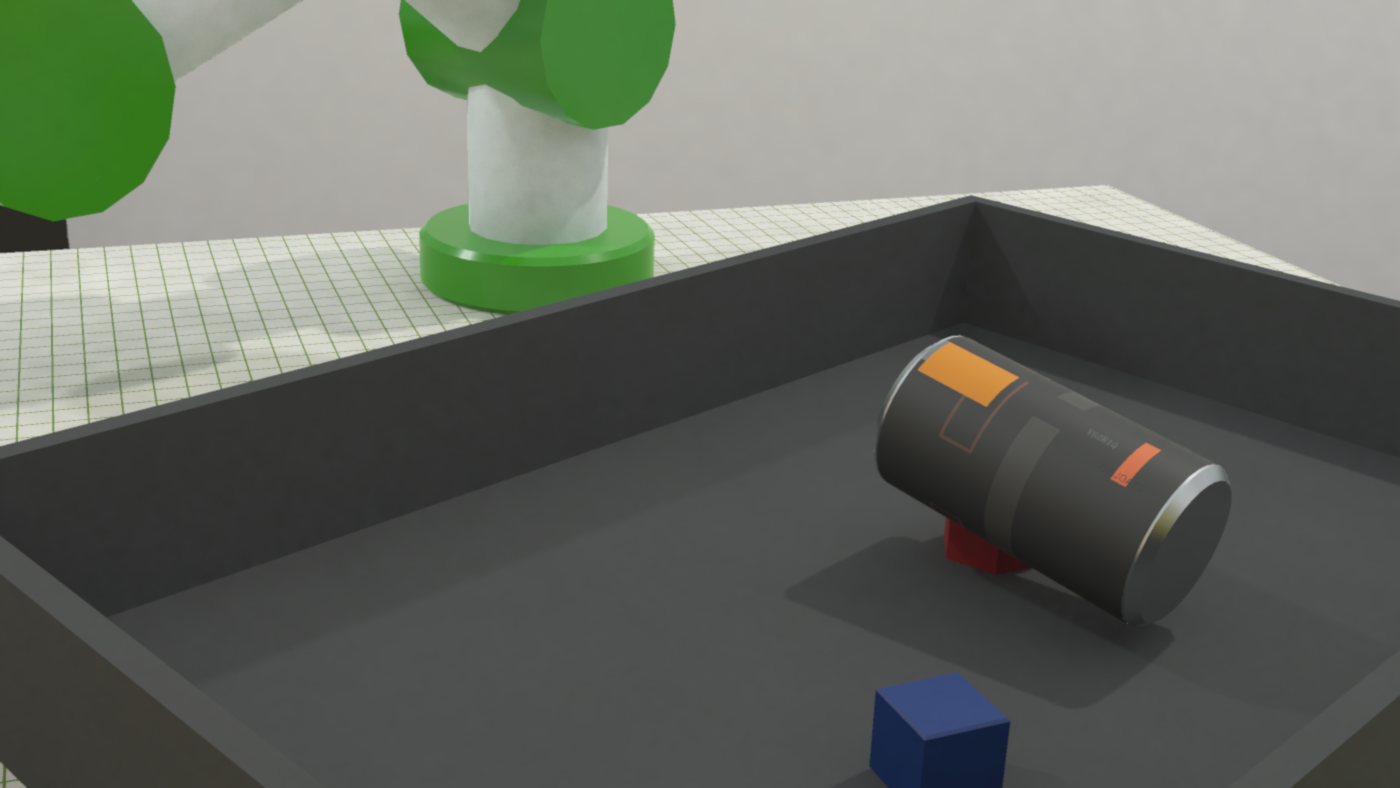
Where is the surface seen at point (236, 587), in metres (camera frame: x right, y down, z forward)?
(-0.176, 0.074, 0.627)

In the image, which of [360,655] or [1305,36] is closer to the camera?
[360,655]

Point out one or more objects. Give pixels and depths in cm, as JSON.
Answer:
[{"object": "can", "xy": [1053, 478], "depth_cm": 59.0}]

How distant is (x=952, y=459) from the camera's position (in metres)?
0.615

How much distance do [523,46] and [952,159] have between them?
2.746 m

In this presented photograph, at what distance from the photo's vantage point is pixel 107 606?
1.974ft

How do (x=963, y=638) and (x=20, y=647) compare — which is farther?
(x=963, y=638)

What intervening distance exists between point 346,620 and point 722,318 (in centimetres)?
26.8

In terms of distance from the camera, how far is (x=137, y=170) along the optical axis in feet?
2.497

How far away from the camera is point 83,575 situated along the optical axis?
591mm

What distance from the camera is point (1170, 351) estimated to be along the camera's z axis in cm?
86.2

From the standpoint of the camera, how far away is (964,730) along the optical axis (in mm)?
499

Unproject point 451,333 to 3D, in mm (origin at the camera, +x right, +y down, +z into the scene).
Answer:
(-104, -25, 690)

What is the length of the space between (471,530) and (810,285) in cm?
24.8

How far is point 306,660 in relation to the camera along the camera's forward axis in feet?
1.901

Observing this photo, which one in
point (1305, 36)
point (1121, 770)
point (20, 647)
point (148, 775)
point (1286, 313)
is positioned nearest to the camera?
point (148, 775)

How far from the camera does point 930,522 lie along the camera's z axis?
2.304 ft

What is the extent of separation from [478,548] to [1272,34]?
3321 mm
